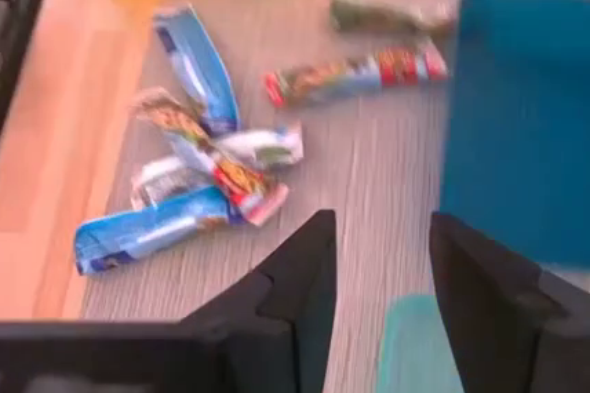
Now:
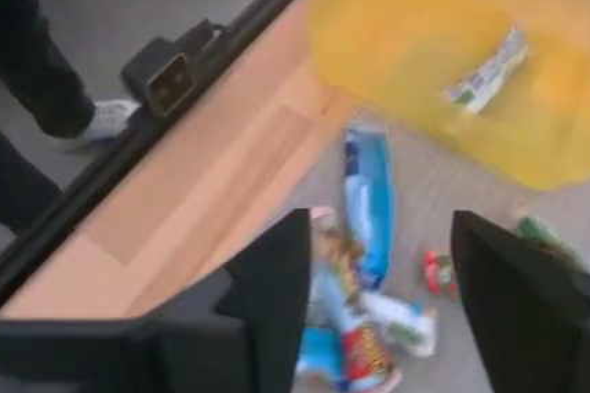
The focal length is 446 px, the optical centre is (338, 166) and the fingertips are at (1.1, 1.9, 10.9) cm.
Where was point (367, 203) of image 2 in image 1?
[193, 66]
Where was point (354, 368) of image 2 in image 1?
[234, 197]
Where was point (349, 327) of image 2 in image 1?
[210, 167]
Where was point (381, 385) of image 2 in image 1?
[267, 199]
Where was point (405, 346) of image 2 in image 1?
[280, 162]
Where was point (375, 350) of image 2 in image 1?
[246, 175]
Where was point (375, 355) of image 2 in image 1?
[247, 178]
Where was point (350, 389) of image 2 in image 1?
[242, 215]
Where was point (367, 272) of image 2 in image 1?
[215, 120]
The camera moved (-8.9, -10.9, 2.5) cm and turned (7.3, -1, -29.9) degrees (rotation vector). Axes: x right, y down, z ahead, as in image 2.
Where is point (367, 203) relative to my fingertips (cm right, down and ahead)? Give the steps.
Same point in image 1: (193, 66)
Lens distortion: small
With the camera's turn undone = (193, 66) rotated by (-7.3, 1, 29.9) degrees = (258, 68)
Disparity in y = 68 − 203 = -135 px
Pixels from centre = 68 − 166 = -98 px
Depth = (focal length × move down − pixels from centre × move ahead) ÷ disparity = (446 × (-10.9) − (-98) × 2.5) ÷ (-135) = (-4861.4 − (-245)) ÷ (-135) = -4616.4 ÷ (-135) = 34.2 cm
Right of the camera = (x − centre x) × depth ÷ focal length = (367 − 338) × 34.2 ÷ 446 = 2.2 cm
Down from the camera = (y − centre y) × depth ÷ focal length = (203 − 166) × 34.2 ÷ 446 = 2.8 cm
Offset = (right, down, depth) − fingertips = (2.2, 2.8, 34.2) − (1.1, 1.9, 10.9) = (1.1, 0.9, 23.3) cm
Would the fingertips close on that exact spot? no
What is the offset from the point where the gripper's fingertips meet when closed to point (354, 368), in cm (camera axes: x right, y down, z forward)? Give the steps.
Same point in image 1: (234, 197)
Lens distortion: small
With the camera's turn undone = (234, 197) rotated by (-7.3, 1, 29.9) degrees = (225, 197)
Disparity in y = 197 − 368 = -171 px
Pixels from centre = 197 − 166 = 31 px
Depth = (focal length × move down − pixels from centre × move ahead) ÷ disparity = (446 × (-10.9) − 31 × 2.5) ÷ (-171) = (-4861.4 − 77.5) ÷ (-171) = -4938.9 ÷ (-171) = 28.9 cm
Right of the camera = (x − centre x) × depth ÷ focal length = (354 − 338) × 28.9 ÷ 446 = 1.0 cm
Down from the camera = (y − centre y) × depth ÷ focal length = (368 − 166) × 28.9 ÷ 446 = 13.1 cm
Offset = (right, down, depth) − fingertips = (1.0, 13.1, 28.9) − (1.1, 1.9, 10.9) = (-0.1, 11.2, 18.0) cm
Would the fingertips close on that exact spot? no
